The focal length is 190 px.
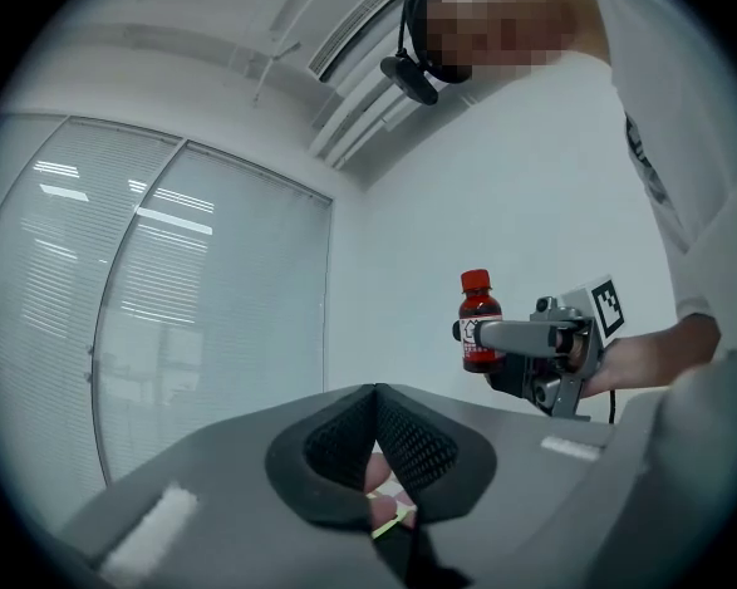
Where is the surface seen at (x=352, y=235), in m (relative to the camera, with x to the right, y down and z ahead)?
(-0.127, -0.453, 1.411)

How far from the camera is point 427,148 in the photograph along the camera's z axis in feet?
3.703

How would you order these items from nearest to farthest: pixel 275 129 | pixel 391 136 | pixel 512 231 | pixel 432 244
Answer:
pixel 512 231 → pixel 432 244 → pixel 275 129 → pixel 391 136

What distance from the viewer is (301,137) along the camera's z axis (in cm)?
133.3

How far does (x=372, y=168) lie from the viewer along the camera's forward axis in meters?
1.633

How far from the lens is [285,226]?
1108 millimetres

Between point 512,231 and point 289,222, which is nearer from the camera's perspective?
point 512,231

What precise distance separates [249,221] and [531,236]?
1402 mm

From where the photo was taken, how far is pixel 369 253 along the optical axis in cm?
135.9

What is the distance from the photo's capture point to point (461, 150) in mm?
908

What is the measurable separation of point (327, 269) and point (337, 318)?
32.8 cm

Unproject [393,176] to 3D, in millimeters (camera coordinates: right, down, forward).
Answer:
(194, -943, 1352)

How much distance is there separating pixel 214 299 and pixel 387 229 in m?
1.113

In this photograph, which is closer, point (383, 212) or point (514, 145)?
point (514, 145)

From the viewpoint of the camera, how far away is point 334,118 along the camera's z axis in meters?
1.076

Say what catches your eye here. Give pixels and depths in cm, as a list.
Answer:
- bottle (478, 307): 18.6 cm

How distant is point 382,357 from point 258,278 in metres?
0.818

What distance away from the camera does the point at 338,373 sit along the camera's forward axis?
1.047 meters
